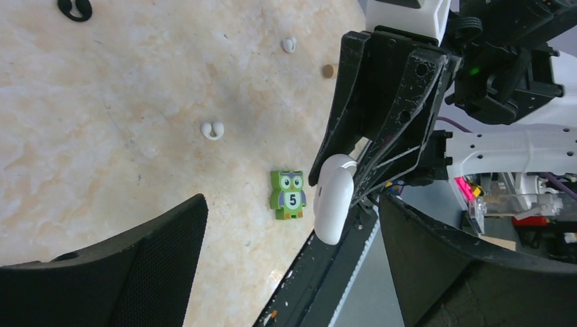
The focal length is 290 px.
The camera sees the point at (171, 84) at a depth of 13.5 inches.
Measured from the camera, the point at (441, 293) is 3.4 inches away.
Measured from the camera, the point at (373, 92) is 9.6 inches away.
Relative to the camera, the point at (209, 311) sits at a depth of 13.4 inches.
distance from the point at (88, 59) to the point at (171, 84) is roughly 3.2 inches
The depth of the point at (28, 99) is 10.1 inches.
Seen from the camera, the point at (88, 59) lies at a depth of 11.4 inches.
